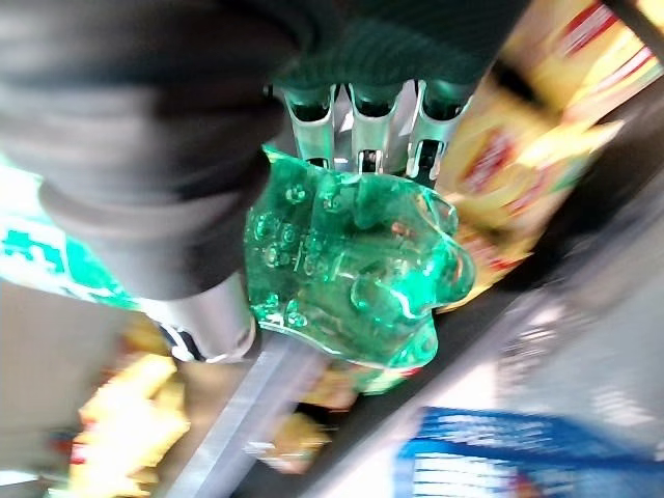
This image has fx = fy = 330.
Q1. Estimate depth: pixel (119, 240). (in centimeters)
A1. 5.7 cm

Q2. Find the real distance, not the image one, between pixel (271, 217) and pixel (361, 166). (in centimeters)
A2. 6.5 cm

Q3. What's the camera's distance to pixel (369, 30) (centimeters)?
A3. 6.2 cm

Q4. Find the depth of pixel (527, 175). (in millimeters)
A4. 376 mm

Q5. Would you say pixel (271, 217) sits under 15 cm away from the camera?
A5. yes

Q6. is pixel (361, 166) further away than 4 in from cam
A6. yes

